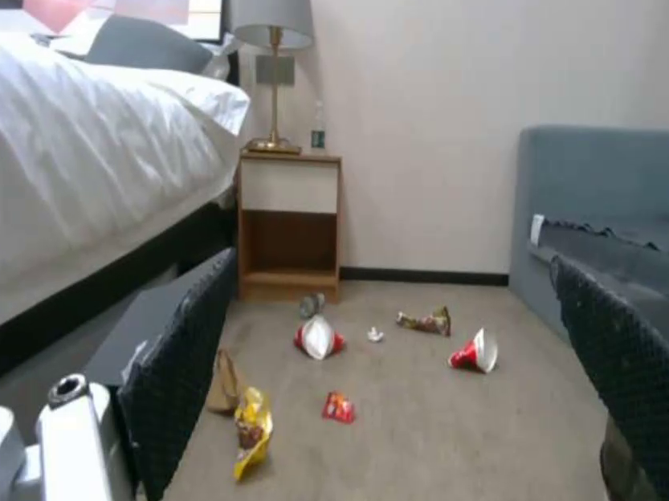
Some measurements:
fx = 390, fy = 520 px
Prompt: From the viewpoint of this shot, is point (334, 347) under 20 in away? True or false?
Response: False.

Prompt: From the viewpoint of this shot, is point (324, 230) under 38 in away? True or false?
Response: False.

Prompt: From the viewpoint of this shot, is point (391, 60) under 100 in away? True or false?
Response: True.

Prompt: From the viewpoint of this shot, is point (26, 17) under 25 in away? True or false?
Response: False.

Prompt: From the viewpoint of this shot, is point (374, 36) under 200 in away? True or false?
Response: True.

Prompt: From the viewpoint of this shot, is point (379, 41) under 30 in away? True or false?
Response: False.

